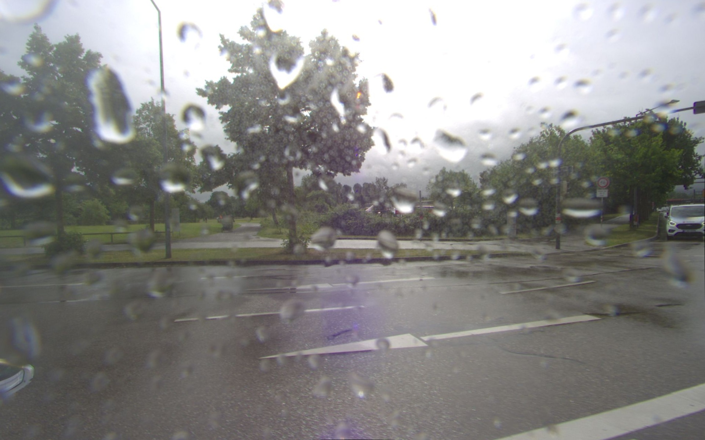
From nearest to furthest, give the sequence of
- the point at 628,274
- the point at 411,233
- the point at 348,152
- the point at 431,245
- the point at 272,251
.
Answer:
the point at 628,274 < the point at 348,152 < the point at 272,251 < the point at 431,245 < the point at 411,233

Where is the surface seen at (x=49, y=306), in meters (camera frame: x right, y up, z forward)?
(-5.65, -1.43, 6.70)

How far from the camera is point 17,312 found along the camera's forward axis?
6241 millimetres

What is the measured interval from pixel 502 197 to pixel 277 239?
1662 cm

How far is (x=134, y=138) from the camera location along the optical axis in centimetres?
1576

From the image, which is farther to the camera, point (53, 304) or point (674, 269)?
point (674, 269)

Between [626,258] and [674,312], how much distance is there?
8858 mm

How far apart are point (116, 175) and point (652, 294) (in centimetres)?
1897

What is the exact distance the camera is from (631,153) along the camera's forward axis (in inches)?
1052

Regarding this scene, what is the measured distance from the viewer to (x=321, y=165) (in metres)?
15.0

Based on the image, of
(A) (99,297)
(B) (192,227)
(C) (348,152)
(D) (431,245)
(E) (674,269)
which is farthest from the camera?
(B) (192,227)

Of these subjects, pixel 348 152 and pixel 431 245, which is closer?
pixel 348 152

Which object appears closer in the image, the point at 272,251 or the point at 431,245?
the point at 272,251

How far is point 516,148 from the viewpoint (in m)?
32.9

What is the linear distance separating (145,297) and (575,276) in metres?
10.2

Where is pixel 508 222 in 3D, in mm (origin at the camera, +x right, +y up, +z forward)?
(11534, 340, 26775)

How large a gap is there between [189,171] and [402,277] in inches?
755

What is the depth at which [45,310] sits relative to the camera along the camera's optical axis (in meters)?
6.31

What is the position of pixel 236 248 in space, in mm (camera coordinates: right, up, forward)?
(-5752, -1023, 17851)

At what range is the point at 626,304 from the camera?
6.39 m

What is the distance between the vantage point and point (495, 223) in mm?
25558

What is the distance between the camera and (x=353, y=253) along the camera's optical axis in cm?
1568

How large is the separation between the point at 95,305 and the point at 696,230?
27.5 metres
